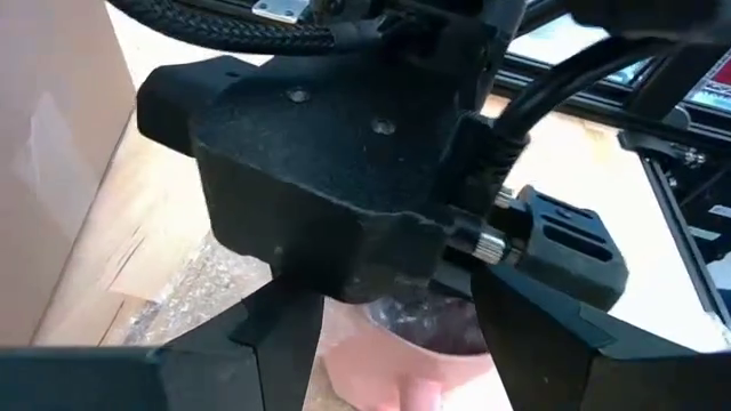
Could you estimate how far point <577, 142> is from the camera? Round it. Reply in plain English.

Point <577, 142> sits 38cm from the camera.

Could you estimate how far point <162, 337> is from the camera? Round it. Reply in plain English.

Point <162, 337> sits 20cm from the camera.

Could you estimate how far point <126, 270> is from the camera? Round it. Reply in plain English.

Point <126, 270> sits 21cm from the camera.

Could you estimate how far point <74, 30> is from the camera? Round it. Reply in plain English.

Point <74, 30> sits 20cm from the camera.

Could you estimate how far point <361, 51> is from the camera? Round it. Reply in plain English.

Point <361, 51> sits 10cm from the camera.

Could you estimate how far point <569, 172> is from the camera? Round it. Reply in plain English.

Point <569, 172> sits 34cm from the camera.

